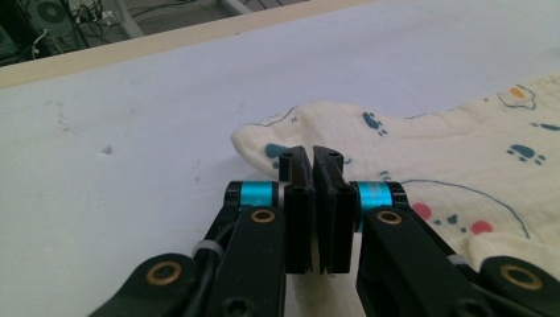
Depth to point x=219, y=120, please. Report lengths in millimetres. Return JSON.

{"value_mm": 182}

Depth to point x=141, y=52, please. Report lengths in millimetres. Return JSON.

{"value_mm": 235}

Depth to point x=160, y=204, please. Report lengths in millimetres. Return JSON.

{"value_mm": 143}

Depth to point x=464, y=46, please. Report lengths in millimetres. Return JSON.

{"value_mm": 247}

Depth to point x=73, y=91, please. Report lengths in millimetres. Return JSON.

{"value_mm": 200}

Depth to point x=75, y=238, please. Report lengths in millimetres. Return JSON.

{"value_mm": 131}

